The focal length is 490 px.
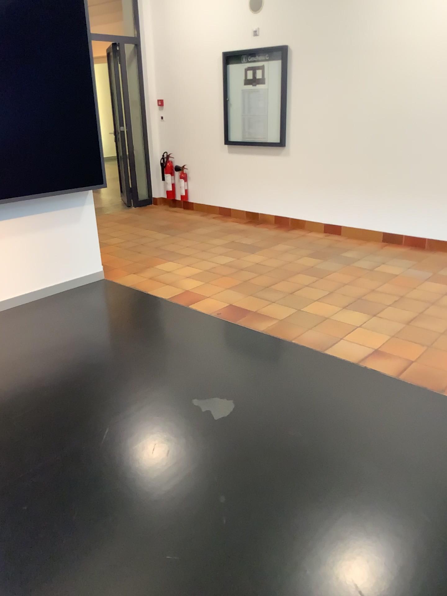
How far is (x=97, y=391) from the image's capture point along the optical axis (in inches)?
110

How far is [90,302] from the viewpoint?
4035 mm

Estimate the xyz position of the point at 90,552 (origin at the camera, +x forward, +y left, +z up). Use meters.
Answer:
(1.78, 0.48, -0.94)

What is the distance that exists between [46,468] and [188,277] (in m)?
2.58

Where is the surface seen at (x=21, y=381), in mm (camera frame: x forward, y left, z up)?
(2898, 1184, -531)

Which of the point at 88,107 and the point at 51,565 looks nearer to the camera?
the point at 51,565

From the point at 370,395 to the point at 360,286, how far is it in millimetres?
1718

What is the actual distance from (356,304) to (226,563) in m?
2.54

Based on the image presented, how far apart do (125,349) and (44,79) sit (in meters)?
2.04

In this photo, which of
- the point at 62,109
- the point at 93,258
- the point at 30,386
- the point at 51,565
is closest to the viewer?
the point at 51,565

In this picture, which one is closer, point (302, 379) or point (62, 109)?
point (302, 379)

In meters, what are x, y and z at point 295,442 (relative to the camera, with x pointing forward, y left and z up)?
(2.34, -0.35, -0.72)

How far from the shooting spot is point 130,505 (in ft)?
6.53

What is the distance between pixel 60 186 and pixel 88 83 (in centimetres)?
82

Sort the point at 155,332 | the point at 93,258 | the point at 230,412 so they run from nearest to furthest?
the point at 230,412, the point at 155,332, the point at 93,258

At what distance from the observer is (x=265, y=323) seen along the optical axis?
363 centimetres

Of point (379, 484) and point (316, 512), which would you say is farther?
point (379, 484)

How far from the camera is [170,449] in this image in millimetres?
2305

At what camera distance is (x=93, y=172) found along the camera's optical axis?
4.05 meters

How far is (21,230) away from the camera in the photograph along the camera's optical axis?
3895mm

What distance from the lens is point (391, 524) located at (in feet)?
6.16

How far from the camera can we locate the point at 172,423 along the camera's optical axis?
2.49 m

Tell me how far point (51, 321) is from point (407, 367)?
8.28 feet
